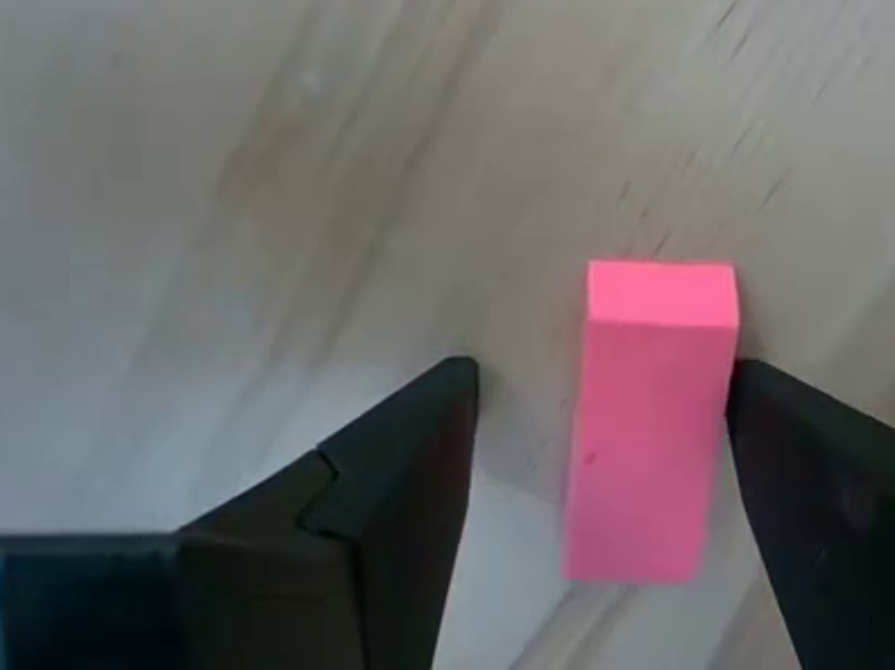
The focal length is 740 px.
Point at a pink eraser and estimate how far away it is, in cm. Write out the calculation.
Location: (649, 419)
Opposite edges: (575, 413), (724, 427)
Apparent span = √((724 − 575)² + (427 − 413)²) = 150 px
Real span ≈ 2.1 cm
Distance = focal length × real span ÷ apparent span = 740 × 2.1 ÷ 150 = 10.4 cm
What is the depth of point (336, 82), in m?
0.089
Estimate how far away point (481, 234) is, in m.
0.096
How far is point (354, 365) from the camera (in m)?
0.102
